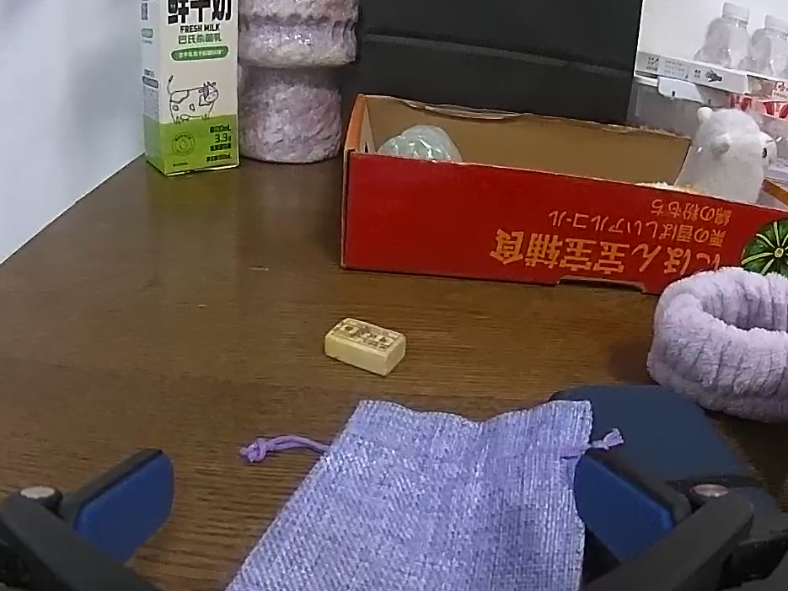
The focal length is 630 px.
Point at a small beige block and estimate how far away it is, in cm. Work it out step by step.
Pixel: (365, 346)
Opposite edges: (326, 333), (403, 358)
Span in pixels = sqrt((403 - 326)^2 + (358 - 333)^2) = 81 px
True span: about 3.6 cm
Distance = focal length * true span / span in pixels = 630 * 3.6 / 81 = 28.0 cm
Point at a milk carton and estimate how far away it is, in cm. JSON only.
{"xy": [191, 49], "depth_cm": 48.2}
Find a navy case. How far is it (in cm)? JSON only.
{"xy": [656, 420], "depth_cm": 20.8}
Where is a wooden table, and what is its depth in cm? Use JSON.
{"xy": [175, 310], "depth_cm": 31.2}
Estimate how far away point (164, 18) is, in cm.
45.8
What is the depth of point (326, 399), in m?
0.256
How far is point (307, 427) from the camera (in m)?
0.239
